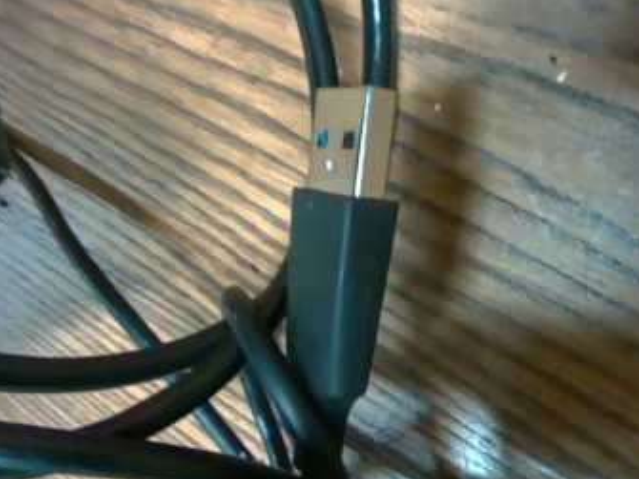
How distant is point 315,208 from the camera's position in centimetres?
8.7

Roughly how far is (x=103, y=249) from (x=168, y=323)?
2.5 cm

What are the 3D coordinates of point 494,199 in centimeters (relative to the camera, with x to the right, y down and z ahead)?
(2.8, -0.6, 9.8)

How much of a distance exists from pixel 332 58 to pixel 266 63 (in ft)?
0.052

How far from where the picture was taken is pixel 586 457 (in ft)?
0.315

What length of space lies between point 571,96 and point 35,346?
14.8 cm

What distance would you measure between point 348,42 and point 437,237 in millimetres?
36

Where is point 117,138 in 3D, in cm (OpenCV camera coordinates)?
(-4.4, -2.2, 14.0)

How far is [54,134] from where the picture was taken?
0.495ft

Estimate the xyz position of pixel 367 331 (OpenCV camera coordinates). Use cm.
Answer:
(0.7, 1.3, 8.6)

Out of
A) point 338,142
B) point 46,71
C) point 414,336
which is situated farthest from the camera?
point 46,71

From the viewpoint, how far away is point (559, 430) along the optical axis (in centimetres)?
9.8

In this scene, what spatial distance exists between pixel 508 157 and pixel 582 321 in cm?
2.8

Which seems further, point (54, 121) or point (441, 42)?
point (54, 121)

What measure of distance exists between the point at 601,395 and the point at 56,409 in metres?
0.141

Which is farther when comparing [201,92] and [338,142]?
[201,92]

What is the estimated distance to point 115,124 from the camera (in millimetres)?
140

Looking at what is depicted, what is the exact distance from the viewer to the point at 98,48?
0.138 metres

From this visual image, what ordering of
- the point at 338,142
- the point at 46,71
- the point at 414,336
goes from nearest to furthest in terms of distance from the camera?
the point at 338,142, the point at 414,336, the point at 46,71

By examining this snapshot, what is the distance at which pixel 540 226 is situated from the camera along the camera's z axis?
0.095 m

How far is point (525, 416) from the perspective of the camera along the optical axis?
0.100m

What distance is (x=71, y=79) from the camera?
5.69 inches
